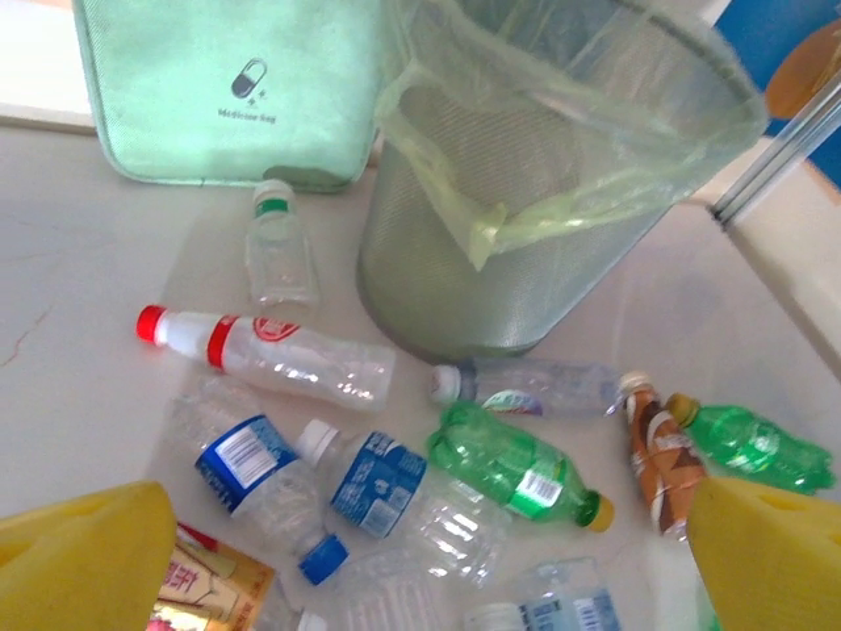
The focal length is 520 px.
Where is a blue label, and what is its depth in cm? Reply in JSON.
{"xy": [381, 483], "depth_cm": 34.3}
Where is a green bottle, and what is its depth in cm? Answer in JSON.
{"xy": [513, 467], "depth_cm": 38.9}
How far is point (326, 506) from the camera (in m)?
0.354
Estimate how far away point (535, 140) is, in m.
0.274
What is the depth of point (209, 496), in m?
0.359
